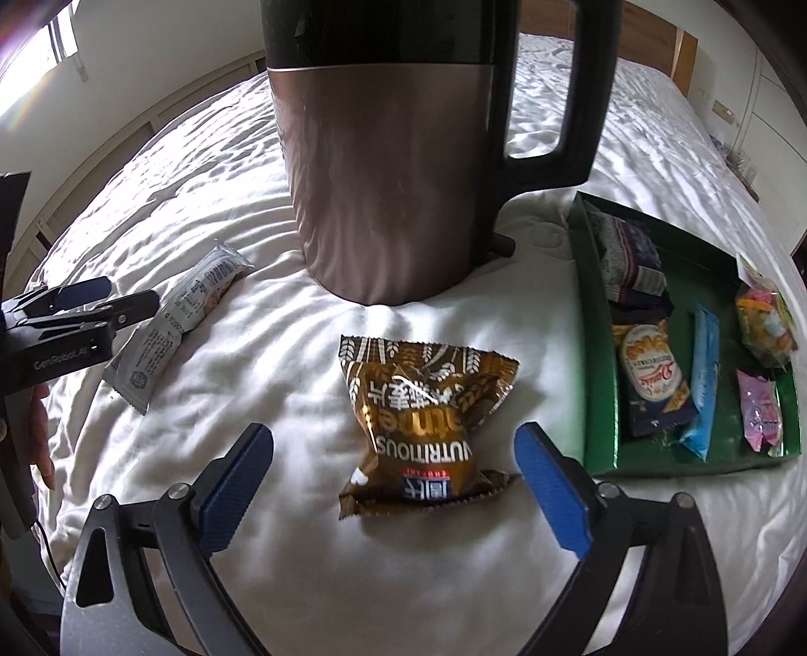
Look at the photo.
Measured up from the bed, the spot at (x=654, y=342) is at 2 cm.
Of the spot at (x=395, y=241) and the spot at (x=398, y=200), the spot at (x=398, y=200) is higher.
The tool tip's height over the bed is 3 cm.
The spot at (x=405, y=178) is 7 cm above the bed.
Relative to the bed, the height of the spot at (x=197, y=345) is 0 cm.
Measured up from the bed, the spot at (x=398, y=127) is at 10 cm.
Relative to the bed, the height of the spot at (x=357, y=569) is 0 cm.
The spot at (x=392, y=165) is 8 cm above the bed.
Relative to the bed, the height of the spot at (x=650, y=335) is 2 cm.
